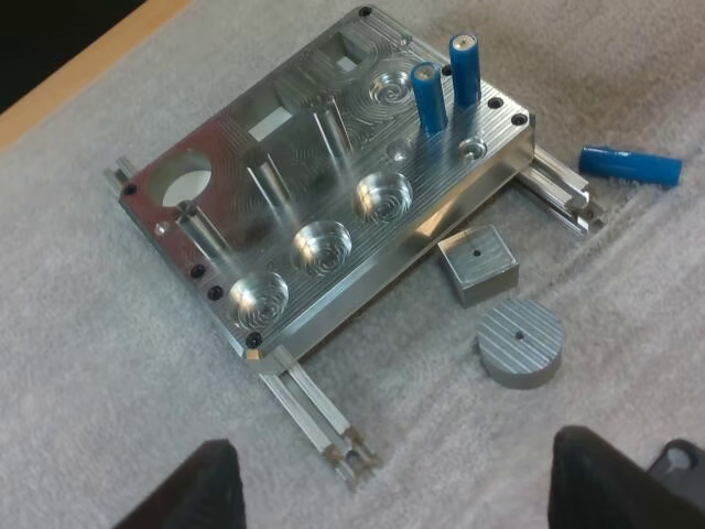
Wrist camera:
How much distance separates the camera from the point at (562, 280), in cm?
About 44.3cm from the camera.
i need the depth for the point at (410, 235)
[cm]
The point at (410, 235) sits about 42.8cm away.
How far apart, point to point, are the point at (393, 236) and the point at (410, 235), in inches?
Somewhere around 0.5in.
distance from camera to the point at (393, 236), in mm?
The point at (393, 236) sits about 421mm away.
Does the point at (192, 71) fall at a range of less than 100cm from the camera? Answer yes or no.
yes
